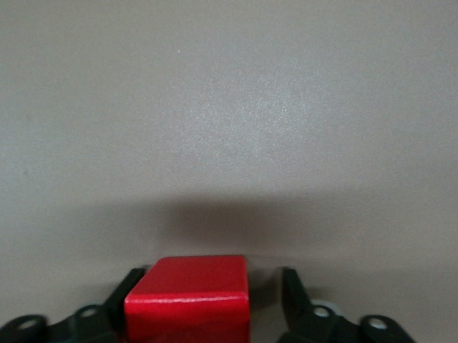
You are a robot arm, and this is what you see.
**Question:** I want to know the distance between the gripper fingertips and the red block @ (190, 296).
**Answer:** Estimated at 60mm.

